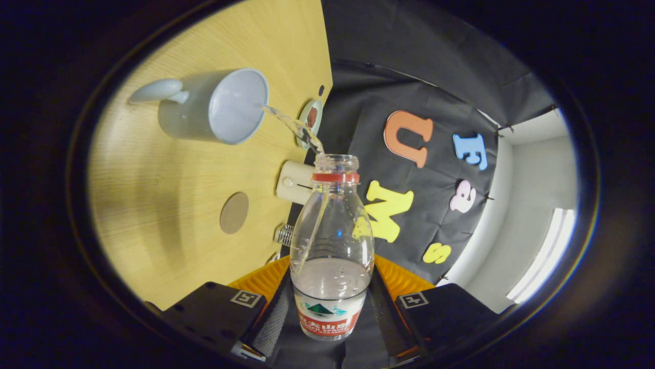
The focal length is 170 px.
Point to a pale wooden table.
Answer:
[169,215]

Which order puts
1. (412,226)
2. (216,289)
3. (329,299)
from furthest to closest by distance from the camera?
1. (412,226)
2. (329,299)
3. (216,289)

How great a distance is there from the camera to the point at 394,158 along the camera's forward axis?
812 mm

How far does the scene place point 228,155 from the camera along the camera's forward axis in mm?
224

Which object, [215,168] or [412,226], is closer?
[215,168]

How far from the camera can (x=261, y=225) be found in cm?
46.1

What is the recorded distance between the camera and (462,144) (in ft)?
2.668

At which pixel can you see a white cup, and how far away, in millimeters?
[215,105], 75 millimeters

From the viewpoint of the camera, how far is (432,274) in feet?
3.318

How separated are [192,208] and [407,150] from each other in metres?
0.912

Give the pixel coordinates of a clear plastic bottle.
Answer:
(331, 240)

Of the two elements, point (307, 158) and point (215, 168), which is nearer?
point (215, 168)

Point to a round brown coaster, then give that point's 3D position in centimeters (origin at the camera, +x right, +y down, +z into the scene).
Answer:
[234, 212], at (-19.6, 5.0, 29.2)

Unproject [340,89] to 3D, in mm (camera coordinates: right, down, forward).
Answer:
(41, -609, 733)

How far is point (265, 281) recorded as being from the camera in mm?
89

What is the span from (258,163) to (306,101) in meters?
0.295

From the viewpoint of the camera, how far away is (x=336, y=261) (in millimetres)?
92

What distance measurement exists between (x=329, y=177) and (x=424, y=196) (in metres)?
0.938

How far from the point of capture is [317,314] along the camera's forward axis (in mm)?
90

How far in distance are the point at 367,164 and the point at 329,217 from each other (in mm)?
750

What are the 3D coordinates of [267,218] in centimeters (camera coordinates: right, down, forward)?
(-20.9, 10.2, 50.6)

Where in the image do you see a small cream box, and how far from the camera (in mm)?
(292,182), 461 mm
